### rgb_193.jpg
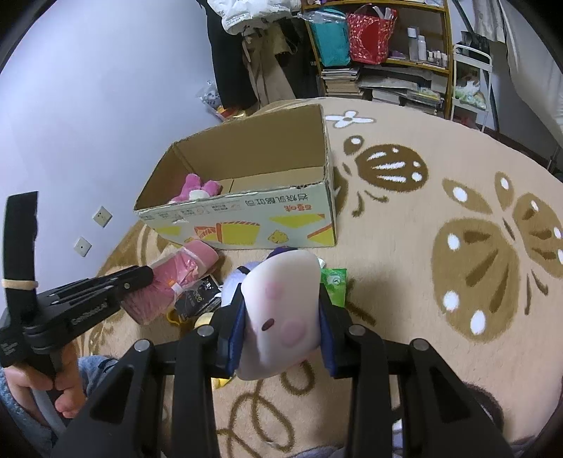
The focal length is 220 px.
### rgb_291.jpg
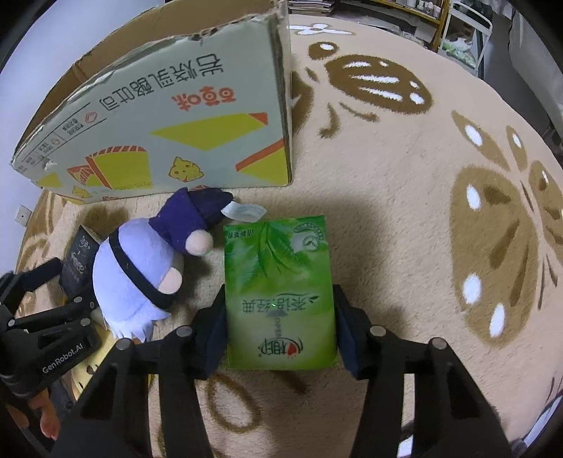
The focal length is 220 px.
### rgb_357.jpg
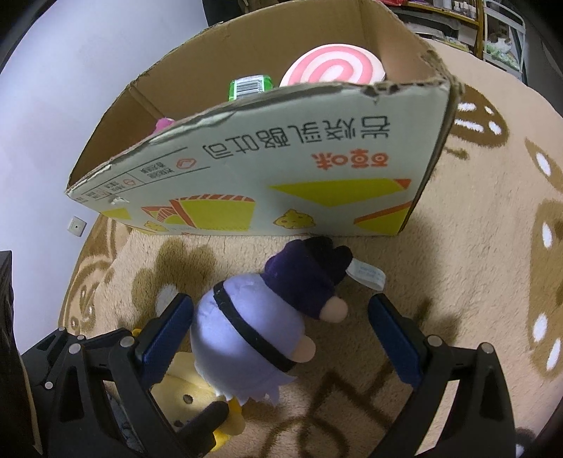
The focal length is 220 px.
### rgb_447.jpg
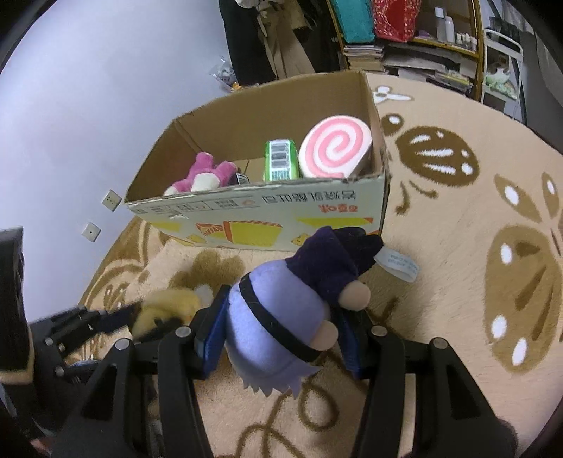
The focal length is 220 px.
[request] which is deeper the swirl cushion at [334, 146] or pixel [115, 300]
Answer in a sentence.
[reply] Pixel [115, 300] is deeper.
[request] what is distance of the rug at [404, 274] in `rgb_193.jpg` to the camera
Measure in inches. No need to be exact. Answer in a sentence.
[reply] The depth is 8 inches.
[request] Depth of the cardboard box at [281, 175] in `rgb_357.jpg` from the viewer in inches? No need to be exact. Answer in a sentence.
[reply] The cardboard box at [281, 175] in `rgb_357.jpg` sits about 3 inches away.
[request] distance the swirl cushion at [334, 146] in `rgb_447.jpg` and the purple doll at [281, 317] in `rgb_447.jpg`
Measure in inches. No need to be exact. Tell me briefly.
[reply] Looks like 6 inches.
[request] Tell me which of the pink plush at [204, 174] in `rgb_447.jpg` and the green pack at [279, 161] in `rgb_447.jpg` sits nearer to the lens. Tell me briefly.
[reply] The green pack, it seems.
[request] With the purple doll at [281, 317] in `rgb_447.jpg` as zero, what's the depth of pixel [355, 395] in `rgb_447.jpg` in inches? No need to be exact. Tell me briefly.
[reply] Roughly 2 inches.
